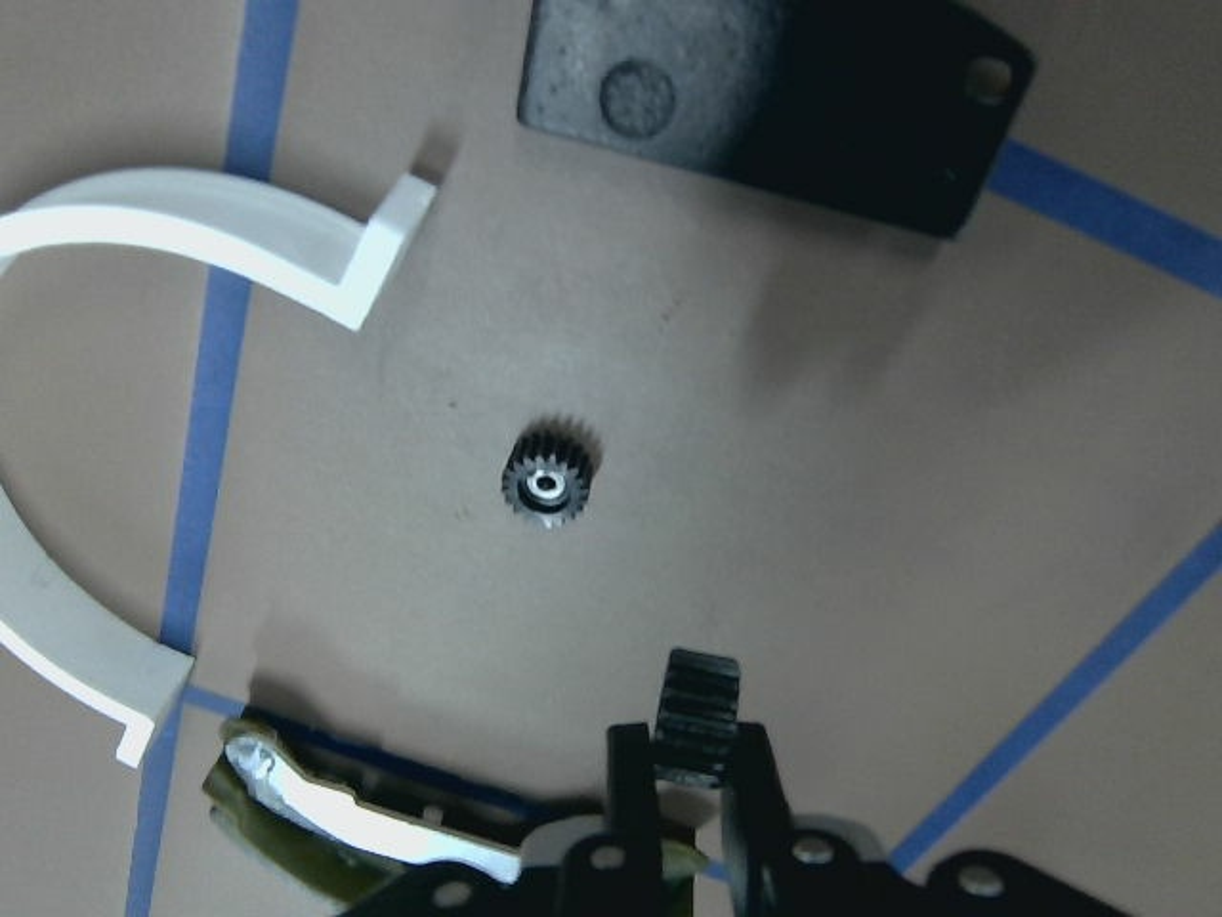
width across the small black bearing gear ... 13 mm
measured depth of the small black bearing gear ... 151 mm
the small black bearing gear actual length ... 22 mm
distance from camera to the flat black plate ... 154 mm
